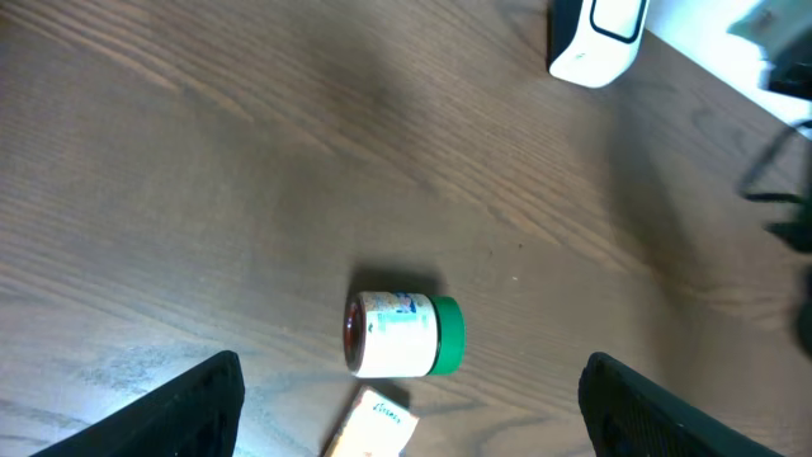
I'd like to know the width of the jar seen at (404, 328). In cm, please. Approximately 6.3cm
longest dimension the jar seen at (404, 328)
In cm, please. Approximately 9.9cm
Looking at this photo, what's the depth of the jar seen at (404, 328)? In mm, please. Approximately 308mm
